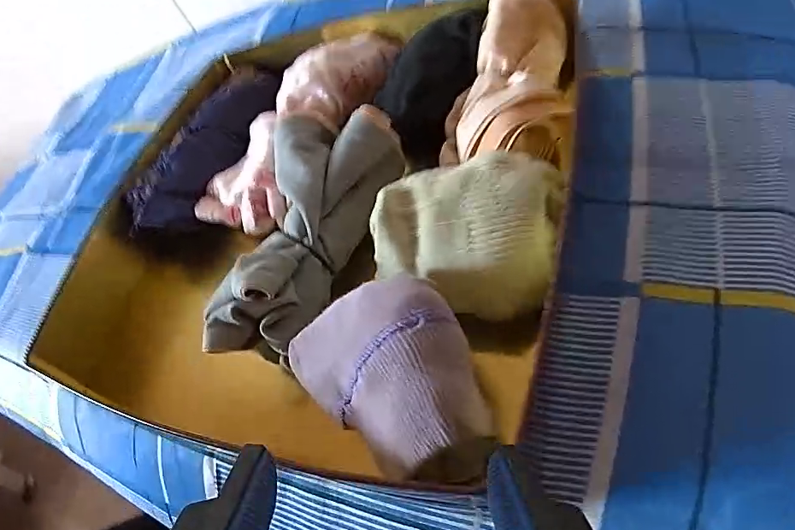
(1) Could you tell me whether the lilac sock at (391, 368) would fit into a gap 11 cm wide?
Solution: yes
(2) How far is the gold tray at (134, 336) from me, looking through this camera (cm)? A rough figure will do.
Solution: Somewhere near 31 cm.
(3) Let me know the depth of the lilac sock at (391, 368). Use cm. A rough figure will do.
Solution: The lilac sock at (391, 368) sits about 16 cm away.
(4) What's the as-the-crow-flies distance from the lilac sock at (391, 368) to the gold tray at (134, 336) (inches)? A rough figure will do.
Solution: About 9 in.
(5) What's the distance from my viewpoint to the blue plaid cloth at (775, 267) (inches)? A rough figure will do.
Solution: Around 7 in.
